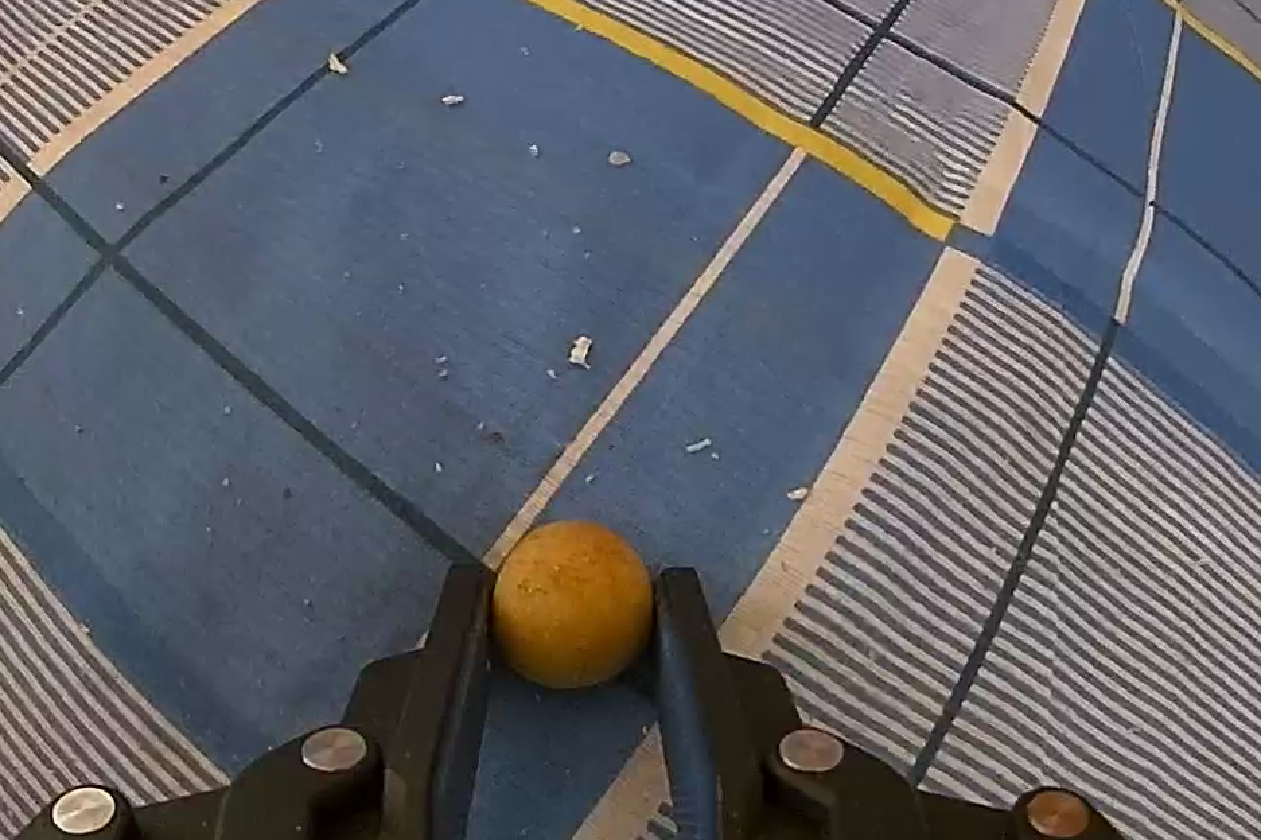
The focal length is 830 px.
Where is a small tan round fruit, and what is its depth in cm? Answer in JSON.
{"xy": [571, 605], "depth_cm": 10.6}
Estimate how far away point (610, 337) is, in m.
0.141
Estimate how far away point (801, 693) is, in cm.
11.6
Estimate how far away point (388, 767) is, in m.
0.074
